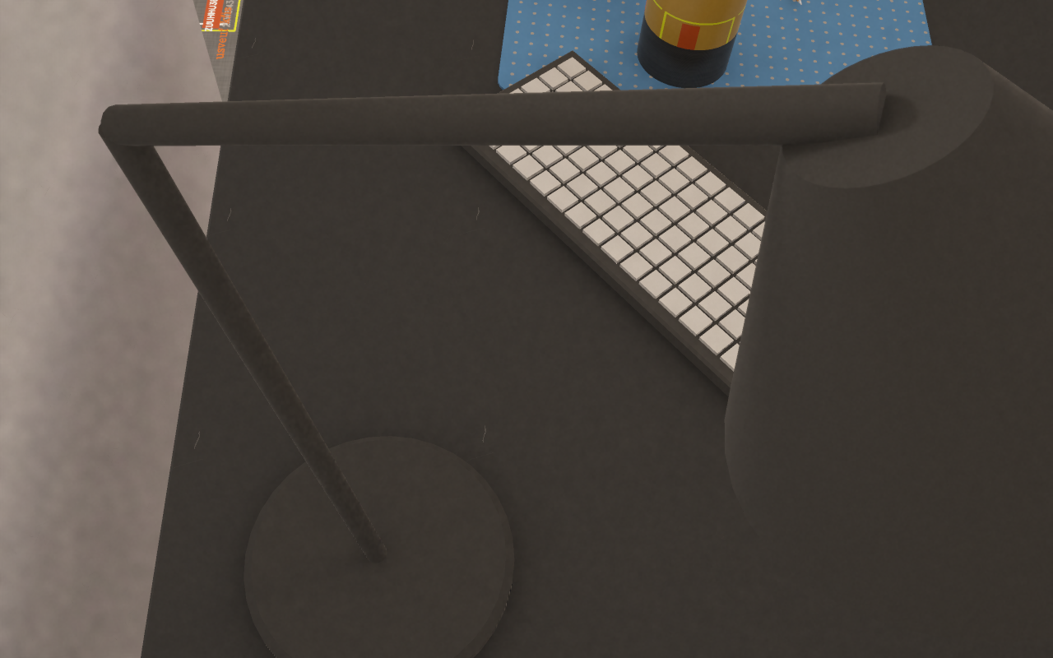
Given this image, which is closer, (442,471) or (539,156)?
(442,471)

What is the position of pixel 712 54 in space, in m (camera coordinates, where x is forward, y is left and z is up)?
(0.759, -0.146, 0.215)

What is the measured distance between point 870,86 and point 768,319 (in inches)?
2.17

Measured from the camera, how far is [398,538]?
0.556 meters

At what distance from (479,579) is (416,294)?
0.689 feet

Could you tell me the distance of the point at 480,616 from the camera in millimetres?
535

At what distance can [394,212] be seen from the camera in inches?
27.71

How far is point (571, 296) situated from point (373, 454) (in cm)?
18.2

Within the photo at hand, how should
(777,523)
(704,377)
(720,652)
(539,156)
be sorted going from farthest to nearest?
(539,156)
(704,377)
(720,652)
(777,523)

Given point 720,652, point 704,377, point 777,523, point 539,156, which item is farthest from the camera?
point 539,156

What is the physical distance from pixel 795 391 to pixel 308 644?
38.9 centimetres

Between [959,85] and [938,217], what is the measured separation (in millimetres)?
28

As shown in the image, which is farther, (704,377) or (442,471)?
(704,377)

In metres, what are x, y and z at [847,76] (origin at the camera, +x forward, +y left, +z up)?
(0.202, -0.067, 0.053)

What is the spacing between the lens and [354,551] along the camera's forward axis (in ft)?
1.806

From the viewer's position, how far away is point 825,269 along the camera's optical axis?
0.192 metres

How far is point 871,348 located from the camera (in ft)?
0.629

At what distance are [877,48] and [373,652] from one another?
638 millimetres

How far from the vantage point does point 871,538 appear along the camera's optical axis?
0.692 feet

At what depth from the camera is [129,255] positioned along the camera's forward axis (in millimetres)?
889

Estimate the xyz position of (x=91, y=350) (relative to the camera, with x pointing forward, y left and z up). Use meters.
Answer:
(0.793, 0.356, -0.018)

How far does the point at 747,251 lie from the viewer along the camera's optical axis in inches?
26.73
